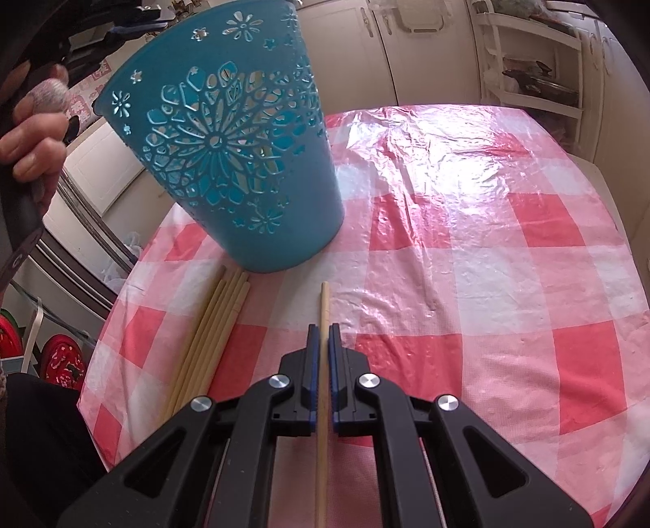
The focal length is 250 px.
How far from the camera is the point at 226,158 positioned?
0.101 meters

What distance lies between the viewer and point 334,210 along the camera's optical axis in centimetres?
16.7

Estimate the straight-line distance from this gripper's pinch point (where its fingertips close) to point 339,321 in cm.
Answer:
1.3

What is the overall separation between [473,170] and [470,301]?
0.421 feet

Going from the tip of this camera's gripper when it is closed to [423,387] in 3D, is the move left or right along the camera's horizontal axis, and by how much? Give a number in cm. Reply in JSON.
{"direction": "right", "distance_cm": 4.4}

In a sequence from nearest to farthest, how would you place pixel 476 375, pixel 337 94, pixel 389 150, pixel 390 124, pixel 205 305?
pixel 476 375
pixel 205 305
pixel 389 150
pixel 390 124
pixel 337 94

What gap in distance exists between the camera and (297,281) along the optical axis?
16.1 centimetres

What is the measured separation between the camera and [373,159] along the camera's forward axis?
0.224 m

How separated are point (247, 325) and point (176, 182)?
3.80 inches

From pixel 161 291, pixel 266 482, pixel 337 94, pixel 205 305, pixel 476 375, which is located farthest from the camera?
pixel 337 94

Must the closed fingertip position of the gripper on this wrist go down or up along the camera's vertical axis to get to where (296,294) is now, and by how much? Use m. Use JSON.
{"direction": "up", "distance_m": 0.022}

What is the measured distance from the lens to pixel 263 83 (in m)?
0.083

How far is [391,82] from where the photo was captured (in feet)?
2.530

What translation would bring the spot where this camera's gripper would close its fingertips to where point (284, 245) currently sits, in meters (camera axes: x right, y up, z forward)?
(-0.026, 0.053, 0.025)

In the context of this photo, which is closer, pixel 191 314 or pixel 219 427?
pixel 219 427

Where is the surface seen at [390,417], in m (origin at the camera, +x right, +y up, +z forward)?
(0.018, -0.040, 0.059)

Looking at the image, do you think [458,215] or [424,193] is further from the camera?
[424,193]

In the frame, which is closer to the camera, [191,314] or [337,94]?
[191,314]

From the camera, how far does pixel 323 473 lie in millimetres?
84

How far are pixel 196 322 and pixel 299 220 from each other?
0.107 meters

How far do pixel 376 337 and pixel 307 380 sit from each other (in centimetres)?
5.4

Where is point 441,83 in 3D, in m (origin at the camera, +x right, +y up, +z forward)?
(0.460, 0.748, 0.697)

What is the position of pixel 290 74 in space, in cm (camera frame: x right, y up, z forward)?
(-1.6, 9.2, 8.9)

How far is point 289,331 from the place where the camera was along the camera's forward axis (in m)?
0.141

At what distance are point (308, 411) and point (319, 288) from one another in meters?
0.090

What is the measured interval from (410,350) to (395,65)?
3.469 ft

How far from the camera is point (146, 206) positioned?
3.176ft
